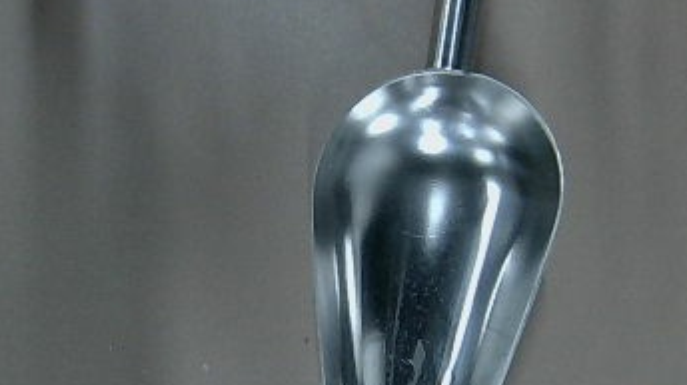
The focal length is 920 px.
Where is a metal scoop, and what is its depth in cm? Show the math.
Location: (438, 174)
Edges: (328, 143), (554, 143)
Span in the image = 554 − 328 = 226 px
Physical span ≈ 8.5 cm
Distance from the camera = focal length × physical span / span in the image = 920 × 8.5 / 226 = 34.6 cm
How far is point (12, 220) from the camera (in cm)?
41.4
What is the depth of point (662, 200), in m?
0.39
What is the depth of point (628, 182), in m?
0.39
